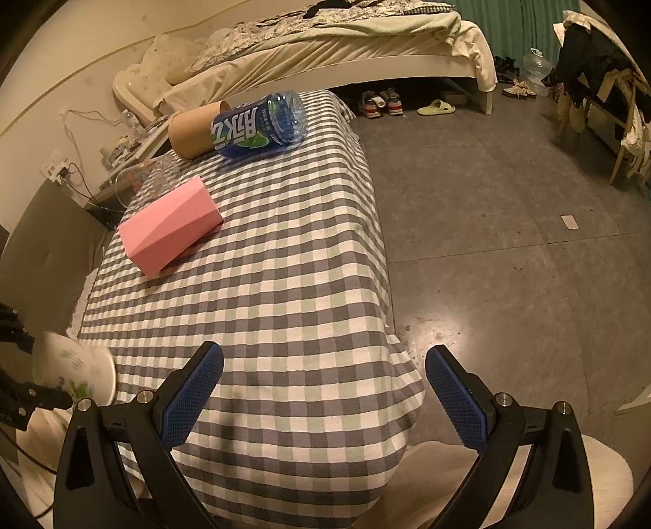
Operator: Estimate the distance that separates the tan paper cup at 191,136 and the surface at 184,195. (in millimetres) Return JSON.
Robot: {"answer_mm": 182}
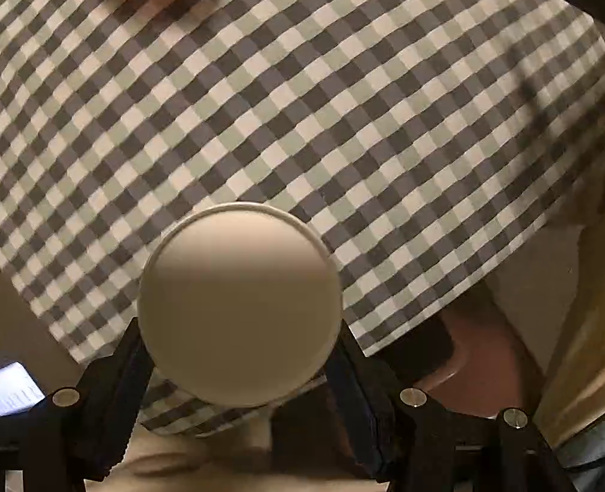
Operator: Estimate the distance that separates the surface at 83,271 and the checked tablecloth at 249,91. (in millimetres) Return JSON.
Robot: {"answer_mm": 119}
